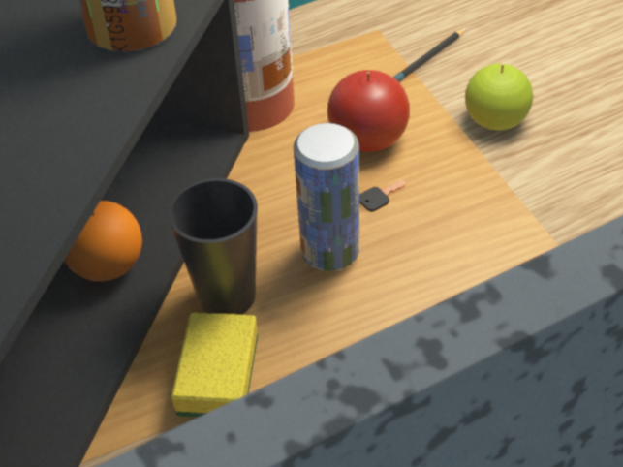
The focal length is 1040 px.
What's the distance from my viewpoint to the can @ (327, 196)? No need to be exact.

84 cm

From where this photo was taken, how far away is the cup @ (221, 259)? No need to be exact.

82 cm

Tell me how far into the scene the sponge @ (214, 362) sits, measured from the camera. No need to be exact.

82 cm

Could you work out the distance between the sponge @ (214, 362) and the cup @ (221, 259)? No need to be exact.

8 cm

